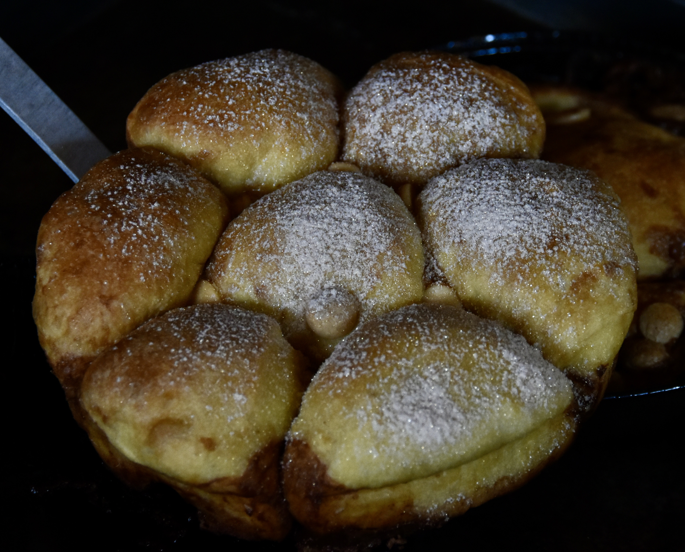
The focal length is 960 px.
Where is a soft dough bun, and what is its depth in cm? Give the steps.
Position in the image: (423, 423)
Edge pixels: (285, 476), (556, 369)
Apparent size = √((556 - 285)² + (476 - 369)²) = 291 px
Actual size ≈ 8.0 cm
Depth = focal length · actual size / apparent size = 960 · 8.0 / 291 = 26.4 cm
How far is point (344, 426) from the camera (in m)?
0.256
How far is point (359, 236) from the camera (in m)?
0.288
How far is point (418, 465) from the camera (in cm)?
25.5
